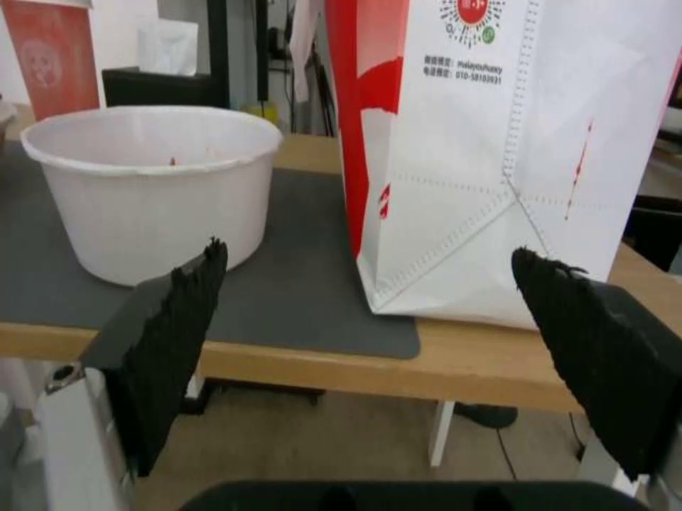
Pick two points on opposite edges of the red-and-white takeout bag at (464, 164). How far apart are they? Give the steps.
Real size ≈ 24.9 cm
Opposite edges: (342, 164), (646, 164)
Size in pixels = 646 - 342 = 304 px
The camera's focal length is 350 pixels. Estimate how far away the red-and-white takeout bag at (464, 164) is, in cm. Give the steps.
Distance from the camera = focal length × real size / size in pixels = 350 × 24.9 / 304 = 28.7 cm
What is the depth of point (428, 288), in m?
0.303
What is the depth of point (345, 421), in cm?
120.8
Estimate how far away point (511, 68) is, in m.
0.253
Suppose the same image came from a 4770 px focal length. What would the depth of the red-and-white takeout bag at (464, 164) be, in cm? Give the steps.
Distance from the camera = focal length × real size / size in pixels = 4770 × 24.9 / 304 = 390.7 cm
